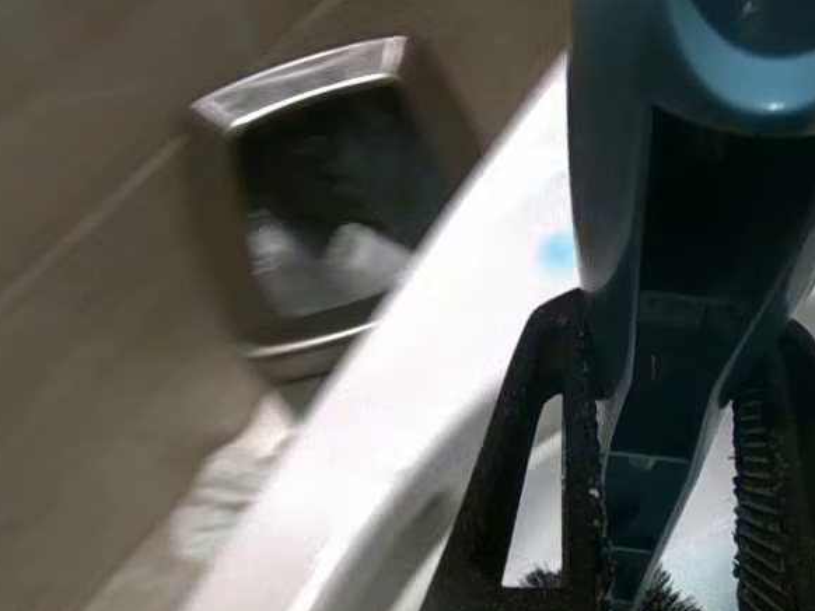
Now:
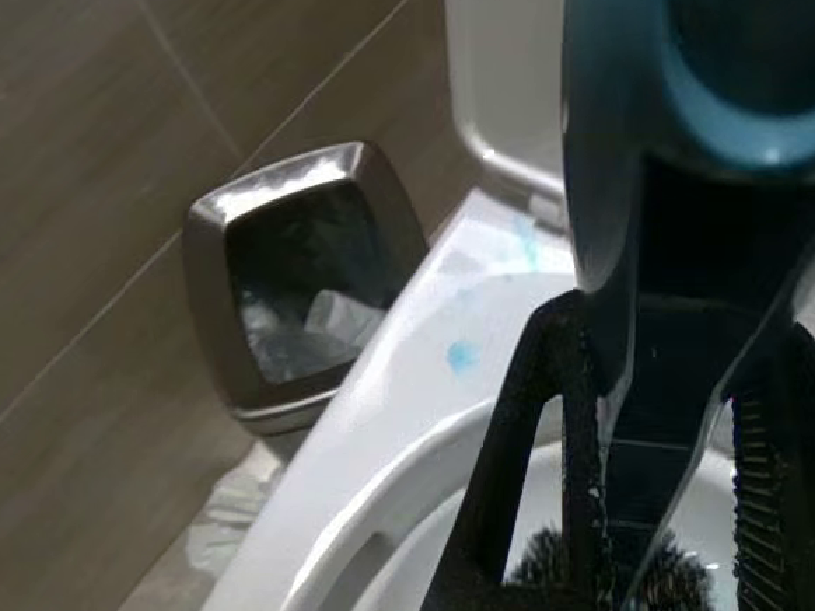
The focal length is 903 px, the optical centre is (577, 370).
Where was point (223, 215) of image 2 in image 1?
[233, 117]
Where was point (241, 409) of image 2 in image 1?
[251, 345]
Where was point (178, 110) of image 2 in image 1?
out of view
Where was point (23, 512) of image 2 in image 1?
out of view
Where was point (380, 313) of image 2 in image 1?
[417, 250]
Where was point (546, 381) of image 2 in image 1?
on the gripper
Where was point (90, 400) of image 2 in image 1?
[63, 341]
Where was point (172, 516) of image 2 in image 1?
[157, 494]
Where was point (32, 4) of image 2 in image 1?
out of view
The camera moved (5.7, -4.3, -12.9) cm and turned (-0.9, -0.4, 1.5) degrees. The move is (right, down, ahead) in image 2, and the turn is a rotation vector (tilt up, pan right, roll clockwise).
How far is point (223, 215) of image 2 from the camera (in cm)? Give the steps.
Same point in image 1: (233, 117)
Lens distortion: small
With the camera's turn undone = (233, 117) rotated by (0.9, 0.4, -1.5) degrees = (232, 111)
Shift in y = 111 - 215 = -104 px
Pixels from centre = 111 - 370 = -259 px
Depth = (focal length * move down - pixels from centre * move ahead) / shift = (903 * (-4.3) - (-259) * (-12.9)) / (-104) = (-3882.9 - 3341.1) / (-104) = -7224 / (-104) = 69.5 cm
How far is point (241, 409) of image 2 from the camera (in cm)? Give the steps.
Same point in image 1: (251, 345)
Lens distortion: small
With the camera's turn undone = (251, 345) rotated by (0.9, 0.4, -1.5) degrees = (257, 339)
Shift in y = 339 - 409 = -70 px
Pixels from centre = 339 - 370 = -31 px
Depth = (focal length * move down - pixels from centre * move ahead) / shift = (903 * (-4.3) - (-31) * (-12.9)) / (-70) = (-3882.9 - 399.9) / (-70) = -4282.8 / (-70) = 61.2 cm
